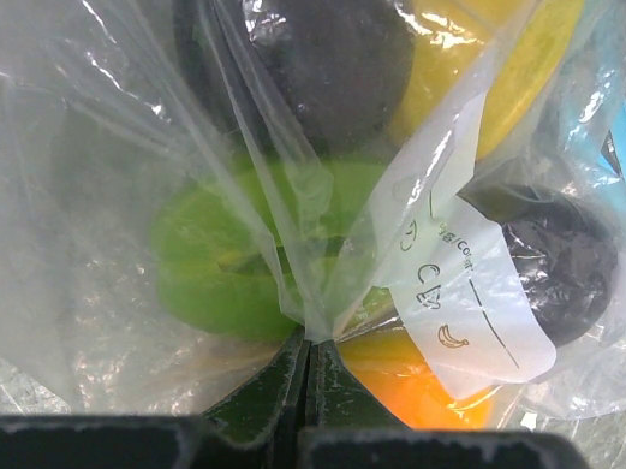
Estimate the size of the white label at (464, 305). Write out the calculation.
Actual size: about 6.3 cm
Edges: (421, 210), (499, 381)
Size in pixels = sqrt((499 - 421)^2 + (381 - 210)^2) = 188 px
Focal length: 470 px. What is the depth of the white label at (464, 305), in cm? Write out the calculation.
Distance from the camera = focal length * actual size / size in pixels = 470 * 6.3 / 188 = 15.8 cm
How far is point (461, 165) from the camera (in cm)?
15.4
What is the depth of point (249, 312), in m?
0.167
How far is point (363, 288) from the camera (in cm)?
14.7
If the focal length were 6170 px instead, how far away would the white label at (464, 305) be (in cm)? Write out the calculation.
Distance from the camera = focal length * actual size / size in pixels = 6170 * 6.3 / 188 = 206.8 cm
